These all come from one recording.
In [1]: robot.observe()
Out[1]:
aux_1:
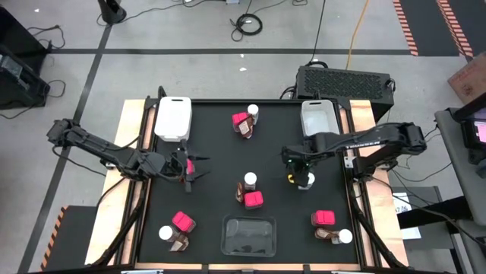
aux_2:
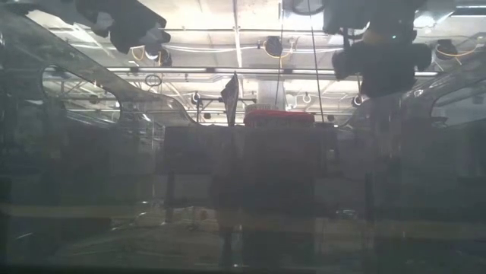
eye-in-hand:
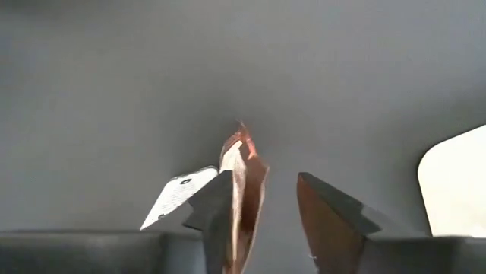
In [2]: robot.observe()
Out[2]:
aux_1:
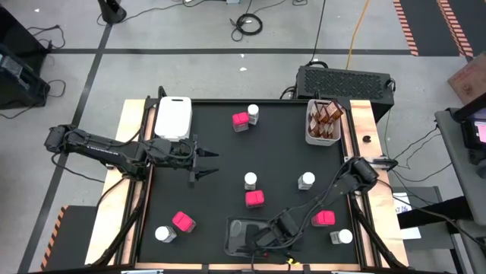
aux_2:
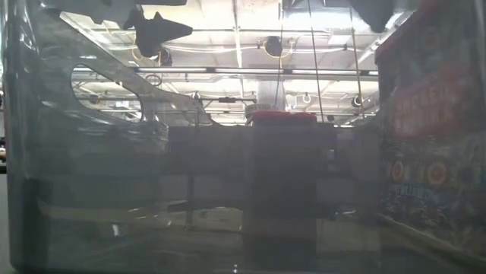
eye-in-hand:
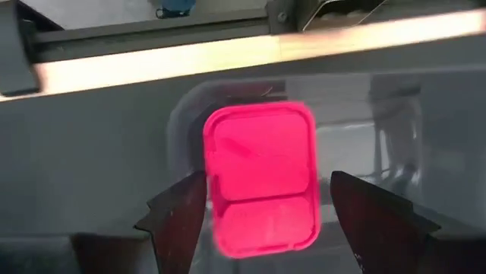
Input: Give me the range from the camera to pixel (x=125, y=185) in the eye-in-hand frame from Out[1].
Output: About 7.7 inches
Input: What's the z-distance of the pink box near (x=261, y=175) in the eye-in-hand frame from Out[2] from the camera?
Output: About 4.3 inches
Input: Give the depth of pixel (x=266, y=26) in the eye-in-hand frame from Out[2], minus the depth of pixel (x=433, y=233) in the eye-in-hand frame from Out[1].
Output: -1.5 inches
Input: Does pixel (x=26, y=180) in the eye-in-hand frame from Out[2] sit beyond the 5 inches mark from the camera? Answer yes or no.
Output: Yes
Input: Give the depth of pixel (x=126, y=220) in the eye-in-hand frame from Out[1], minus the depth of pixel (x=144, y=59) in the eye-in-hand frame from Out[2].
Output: 1.1 inches
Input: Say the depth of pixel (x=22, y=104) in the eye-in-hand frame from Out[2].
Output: About 6.6 inches
